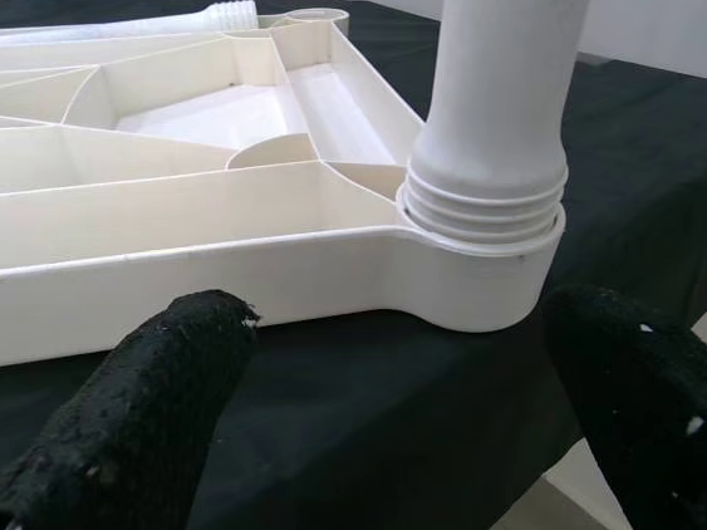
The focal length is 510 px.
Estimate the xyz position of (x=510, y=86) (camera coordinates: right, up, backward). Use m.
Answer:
(0.034, 0.039, -0.110)

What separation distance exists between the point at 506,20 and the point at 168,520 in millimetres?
107

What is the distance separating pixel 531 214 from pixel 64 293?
4.53 inches

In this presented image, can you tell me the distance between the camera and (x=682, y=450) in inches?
2.47

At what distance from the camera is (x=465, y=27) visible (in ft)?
0.36

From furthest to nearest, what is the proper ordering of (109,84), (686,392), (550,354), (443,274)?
(109,84), (443,274), (550,354), (686,392)

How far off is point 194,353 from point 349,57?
0.25m

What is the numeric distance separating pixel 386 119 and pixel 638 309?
17.5 centimetres

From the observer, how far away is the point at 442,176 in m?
0.13

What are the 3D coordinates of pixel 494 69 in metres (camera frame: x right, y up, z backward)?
(0.030, 0.042, -0.109)

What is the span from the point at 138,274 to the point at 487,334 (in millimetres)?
98

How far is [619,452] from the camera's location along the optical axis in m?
0.07

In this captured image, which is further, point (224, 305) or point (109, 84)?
point (109, 84)

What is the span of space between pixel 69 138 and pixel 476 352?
0.16m

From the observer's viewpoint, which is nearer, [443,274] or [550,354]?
[550,354]

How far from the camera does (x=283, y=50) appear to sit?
32.6 cm

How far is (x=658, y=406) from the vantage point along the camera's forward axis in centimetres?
6.7

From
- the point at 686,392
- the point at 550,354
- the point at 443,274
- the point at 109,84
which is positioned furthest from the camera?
the point at 109,84

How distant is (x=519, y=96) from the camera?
0.11 meters

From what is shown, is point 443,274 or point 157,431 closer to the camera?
point 157,431

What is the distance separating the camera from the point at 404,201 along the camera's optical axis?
140 millimetres

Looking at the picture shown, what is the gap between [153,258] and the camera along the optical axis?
122 mm

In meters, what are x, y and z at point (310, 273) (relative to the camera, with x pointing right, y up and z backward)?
(-0.012, -0.002, -0.137)
